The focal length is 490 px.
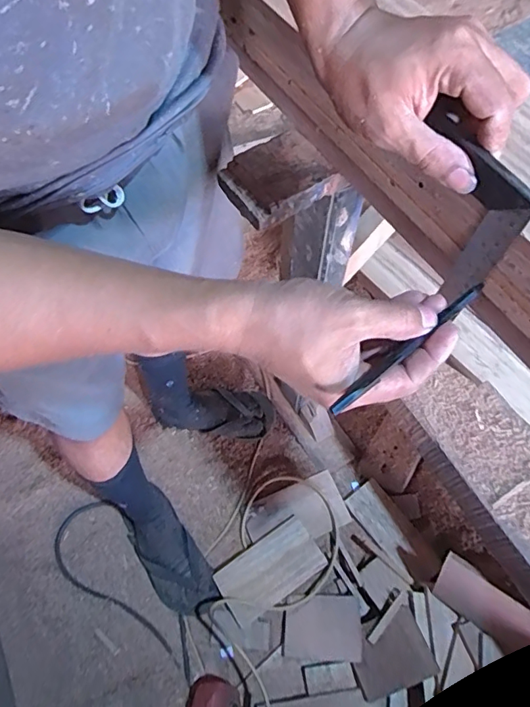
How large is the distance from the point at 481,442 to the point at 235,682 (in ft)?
1.949

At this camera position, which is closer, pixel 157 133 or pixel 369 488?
pixel 157 133

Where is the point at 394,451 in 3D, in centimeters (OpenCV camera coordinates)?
(27.0, 20.2, 105.7)

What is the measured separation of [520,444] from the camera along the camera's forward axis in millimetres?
782

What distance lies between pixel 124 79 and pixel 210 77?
0.184 metres

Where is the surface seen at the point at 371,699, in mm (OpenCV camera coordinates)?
(171, 562, 841)

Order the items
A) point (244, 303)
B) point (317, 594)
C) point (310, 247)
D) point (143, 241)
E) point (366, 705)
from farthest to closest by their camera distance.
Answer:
point (317, 594), point (366, 705), point (310, 247), point (143, 241), point (244, 303)

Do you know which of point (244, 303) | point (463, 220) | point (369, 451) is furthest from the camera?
point (369, 451)

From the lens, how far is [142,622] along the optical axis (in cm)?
94.7

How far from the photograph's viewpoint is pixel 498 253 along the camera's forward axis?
33.7cm

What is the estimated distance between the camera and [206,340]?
308mm

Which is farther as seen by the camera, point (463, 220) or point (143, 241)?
point (143, 241)

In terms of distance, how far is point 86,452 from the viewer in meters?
0.738

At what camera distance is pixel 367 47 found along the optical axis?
30.1 centimetres

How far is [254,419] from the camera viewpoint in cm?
106.1

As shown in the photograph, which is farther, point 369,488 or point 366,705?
point 369,488

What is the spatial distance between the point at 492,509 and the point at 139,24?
2.397 ft

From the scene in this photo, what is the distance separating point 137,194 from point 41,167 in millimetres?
133

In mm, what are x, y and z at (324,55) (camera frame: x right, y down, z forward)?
(39, -197, 318)

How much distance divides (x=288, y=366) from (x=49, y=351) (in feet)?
0.488

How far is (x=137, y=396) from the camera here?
1.142 m

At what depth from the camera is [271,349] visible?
12.08 inches

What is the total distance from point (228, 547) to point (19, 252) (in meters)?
0.845
